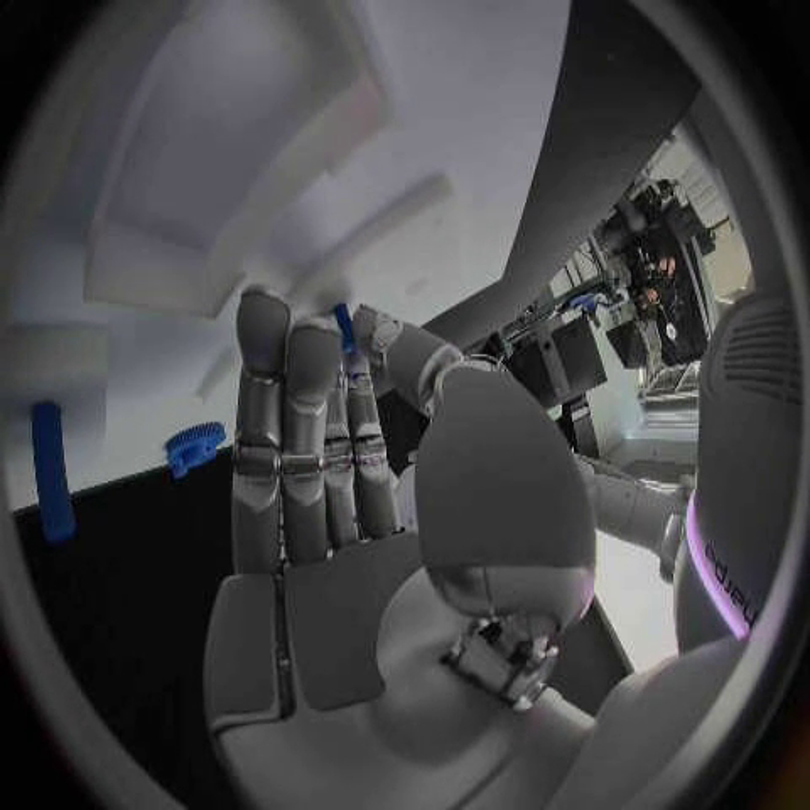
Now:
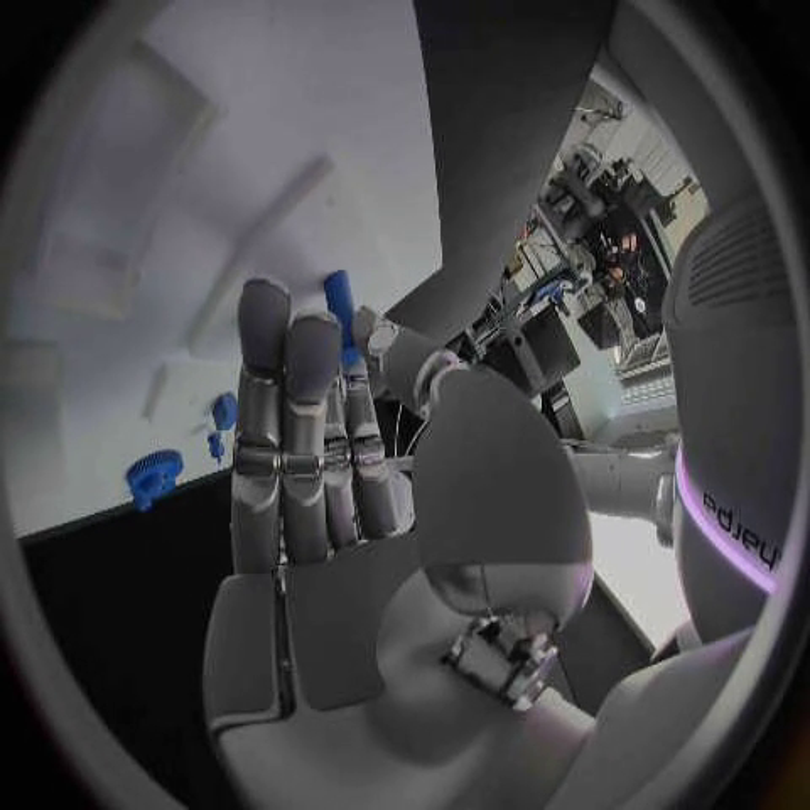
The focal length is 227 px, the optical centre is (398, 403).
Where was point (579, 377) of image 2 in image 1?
[602, 392]
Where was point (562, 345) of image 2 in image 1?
[591, 358]
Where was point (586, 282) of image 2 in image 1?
[621, 299]
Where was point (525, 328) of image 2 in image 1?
[555, 334]
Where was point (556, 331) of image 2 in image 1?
[585, 343]
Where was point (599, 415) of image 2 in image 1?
[616, 434]
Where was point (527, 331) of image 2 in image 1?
[557, 338]
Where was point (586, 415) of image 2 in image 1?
[603, 432]
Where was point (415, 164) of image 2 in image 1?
[512, 193]
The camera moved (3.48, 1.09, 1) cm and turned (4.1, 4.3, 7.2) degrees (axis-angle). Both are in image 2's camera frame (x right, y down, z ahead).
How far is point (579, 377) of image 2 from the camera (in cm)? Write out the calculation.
Match in image 1: (602, 392)
Lens distortion: too large to triangulate
Depth by eye ≈ 263.6 cm
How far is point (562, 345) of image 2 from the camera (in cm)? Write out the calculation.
Match in image 1: (591, 358)
Lens distortion: too large to triangulate
Depth by eye ≈ 93.7 cm
